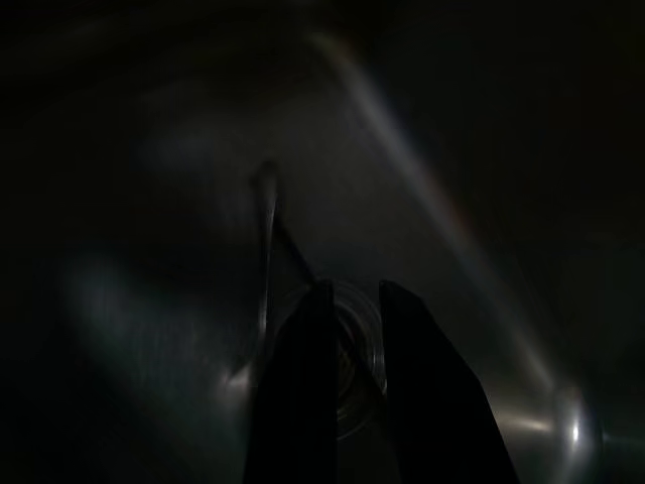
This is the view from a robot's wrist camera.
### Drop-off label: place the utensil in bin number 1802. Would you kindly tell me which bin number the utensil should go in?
The utensil should go in bin number 1802.

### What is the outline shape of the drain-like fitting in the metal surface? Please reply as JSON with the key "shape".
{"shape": "round"}

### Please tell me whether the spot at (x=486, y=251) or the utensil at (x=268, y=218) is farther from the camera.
The spot at (x=486, y=251).

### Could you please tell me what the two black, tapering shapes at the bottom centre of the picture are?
They are the two fingers of the gripper.

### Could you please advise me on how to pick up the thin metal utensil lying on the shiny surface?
Grip it gently but firmly across its narrow handle, taking care not to scrape the metal surface beneath it.

